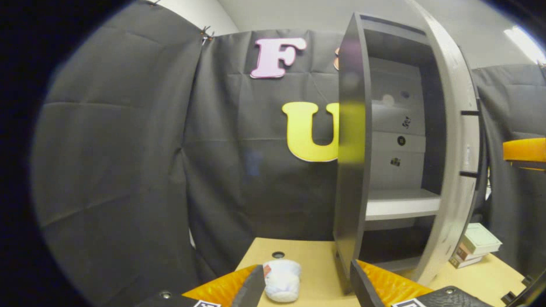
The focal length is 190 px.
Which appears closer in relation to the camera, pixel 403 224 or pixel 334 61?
pixel 403 224

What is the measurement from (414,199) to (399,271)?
27.0 cm

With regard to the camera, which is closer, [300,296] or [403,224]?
[300,296]

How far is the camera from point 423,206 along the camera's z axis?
386mm

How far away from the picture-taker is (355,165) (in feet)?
1.414

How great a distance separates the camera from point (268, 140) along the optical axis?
2.900 ft

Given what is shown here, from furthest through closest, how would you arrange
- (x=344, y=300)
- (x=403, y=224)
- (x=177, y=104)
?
(x=177, y=104), (x=403, y=224), (x=344, y=300)

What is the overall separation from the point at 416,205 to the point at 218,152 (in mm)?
864

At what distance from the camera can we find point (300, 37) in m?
0.874

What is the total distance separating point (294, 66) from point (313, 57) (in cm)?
11.8

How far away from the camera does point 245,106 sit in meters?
0.898

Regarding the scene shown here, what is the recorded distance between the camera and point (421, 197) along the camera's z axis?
469 millimetres

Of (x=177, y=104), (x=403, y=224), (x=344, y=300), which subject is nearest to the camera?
(x=344, y=300)

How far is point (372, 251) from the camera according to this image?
0.467m

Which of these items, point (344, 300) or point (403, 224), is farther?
point (403, 224)

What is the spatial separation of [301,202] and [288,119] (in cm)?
45.3

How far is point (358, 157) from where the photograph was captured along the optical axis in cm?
41.5

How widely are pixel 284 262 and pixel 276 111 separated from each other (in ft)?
2.386

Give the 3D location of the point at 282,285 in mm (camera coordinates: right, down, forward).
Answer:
(7, 425, 413)

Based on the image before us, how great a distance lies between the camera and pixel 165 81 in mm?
724

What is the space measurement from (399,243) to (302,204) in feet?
1.630

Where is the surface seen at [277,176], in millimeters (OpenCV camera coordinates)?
(22, 125, 877)

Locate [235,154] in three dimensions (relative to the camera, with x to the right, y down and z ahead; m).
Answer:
(-0.184, 0.004, 0.897)
